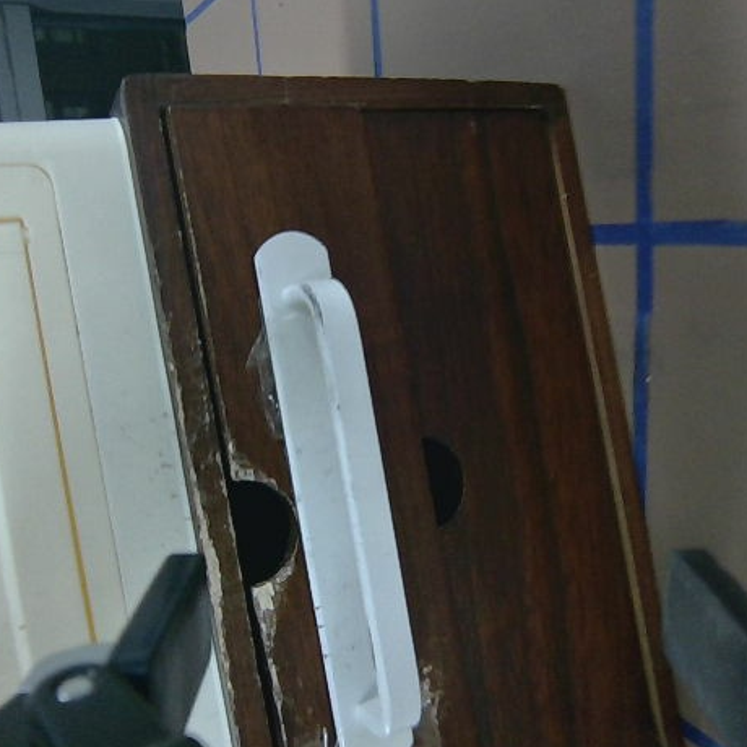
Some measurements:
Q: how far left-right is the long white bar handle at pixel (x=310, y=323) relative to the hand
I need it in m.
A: 0.040 m to the left
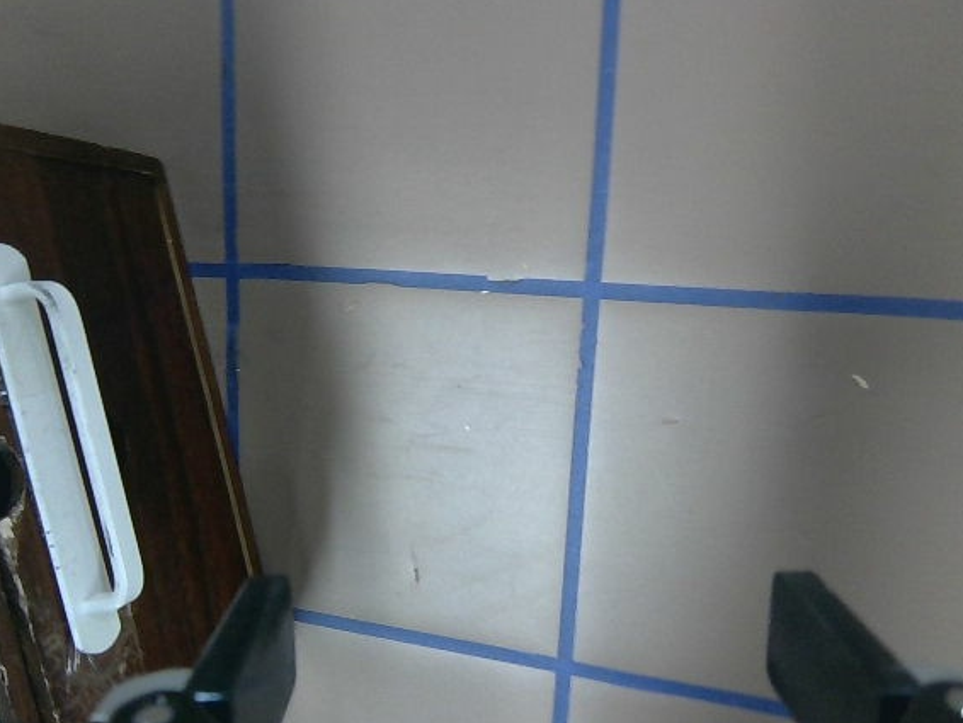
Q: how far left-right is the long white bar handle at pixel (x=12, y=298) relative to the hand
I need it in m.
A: 0.233 m to the left
